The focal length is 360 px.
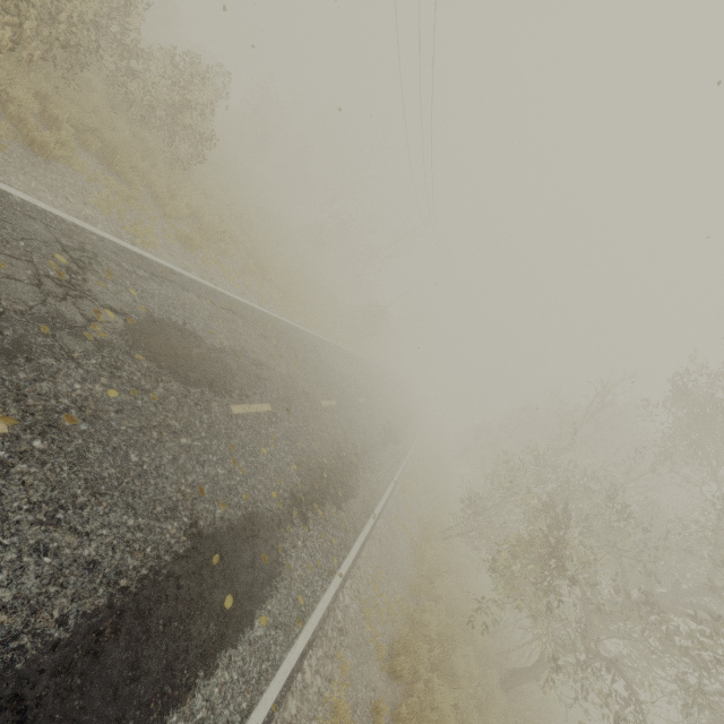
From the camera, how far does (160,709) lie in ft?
10.1

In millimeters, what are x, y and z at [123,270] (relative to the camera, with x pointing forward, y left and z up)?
(6137, 4037, 1544)

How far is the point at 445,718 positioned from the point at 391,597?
95.6 inches

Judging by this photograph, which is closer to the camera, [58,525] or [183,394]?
[58,525]

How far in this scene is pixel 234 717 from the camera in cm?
365

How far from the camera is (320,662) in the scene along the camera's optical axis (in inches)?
212

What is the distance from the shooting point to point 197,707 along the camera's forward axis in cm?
337

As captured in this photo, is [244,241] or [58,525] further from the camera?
[244,241]

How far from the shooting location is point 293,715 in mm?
4469

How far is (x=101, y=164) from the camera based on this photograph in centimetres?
799

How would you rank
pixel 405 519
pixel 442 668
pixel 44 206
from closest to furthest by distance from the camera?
pixel 44 206
pixel 442 668
pixel 405 519

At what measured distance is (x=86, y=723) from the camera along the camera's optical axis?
2.62m

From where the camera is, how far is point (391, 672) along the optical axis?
685 cm

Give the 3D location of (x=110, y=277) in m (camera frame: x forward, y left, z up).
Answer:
(5.66, 3.94, 1.32)

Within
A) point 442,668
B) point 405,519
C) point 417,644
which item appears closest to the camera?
point 417,644

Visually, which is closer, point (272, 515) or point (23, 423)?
point (23, 423)

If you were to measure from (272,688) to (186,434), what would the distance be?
10.7 feet

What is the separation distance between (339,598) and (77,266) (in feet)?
23.0

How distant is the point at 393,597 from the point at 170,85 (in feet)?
50.7

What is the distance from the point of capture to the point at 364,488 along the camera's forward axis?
35.4 ft
